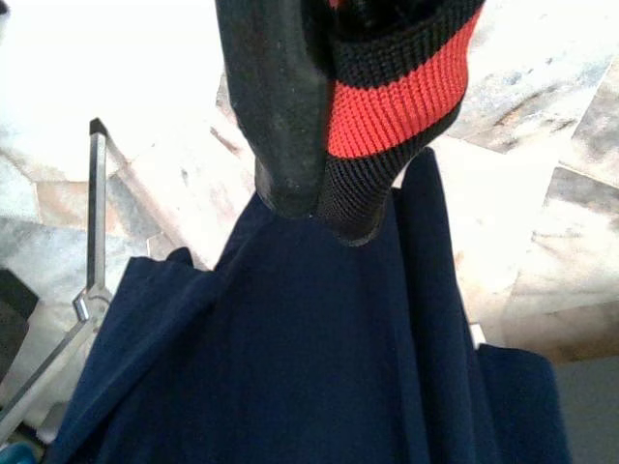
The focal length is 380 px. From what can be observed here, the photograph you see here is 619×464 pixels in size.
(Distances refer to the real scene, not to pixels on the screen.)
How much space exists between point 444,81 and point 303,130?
0.023 meters

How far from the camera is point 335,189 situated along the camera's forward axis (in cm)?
6.8

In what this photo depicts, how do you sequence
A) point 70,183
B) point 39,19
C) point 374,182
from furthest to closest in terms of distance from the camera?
point 70,183 → point 39,19 → point 374,182

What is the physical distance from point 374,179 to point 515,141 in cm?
75.9

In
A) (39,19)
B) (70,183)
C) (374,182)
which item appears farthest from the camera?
(70,183)

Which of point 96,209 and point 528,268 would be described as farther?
point 528,268

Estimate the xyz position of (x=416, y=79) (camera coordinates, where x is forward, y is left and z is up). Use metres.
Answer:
(0.060, -0.016, 0.024)

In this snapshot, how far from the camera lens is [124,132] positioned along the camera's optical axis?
2.442 ft

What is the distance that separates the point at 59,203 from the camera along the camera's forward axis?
85.4 centimetres

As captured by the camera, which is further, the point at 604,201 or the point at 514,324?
the point at 514,324

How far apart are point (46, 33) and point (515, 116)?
0.805m

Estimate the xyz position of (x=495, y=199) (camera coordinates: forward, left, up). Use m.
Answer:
(0.782, -0.371, 0.075)

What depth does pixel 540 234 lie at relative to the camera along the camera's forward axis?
828 mm

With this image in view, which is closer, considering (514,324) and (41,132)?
(41,132)

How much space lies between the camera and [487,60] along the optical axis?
632 millimetres

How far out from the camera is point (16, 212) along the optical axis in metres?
0.876

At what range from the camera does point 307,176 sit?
0.067 metres

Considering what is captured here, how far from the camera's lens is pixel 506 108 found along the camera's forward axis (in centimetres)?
67.6

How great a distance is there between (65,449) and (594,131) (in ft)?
2.795

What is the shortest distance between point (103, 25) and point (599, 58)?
79.7 cm

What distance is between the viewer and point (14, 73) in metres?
0.692

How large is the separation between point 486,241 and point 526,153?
0.205m

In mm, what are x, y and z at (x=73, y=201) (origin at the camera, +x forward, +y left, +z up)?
(848, 514, 77)
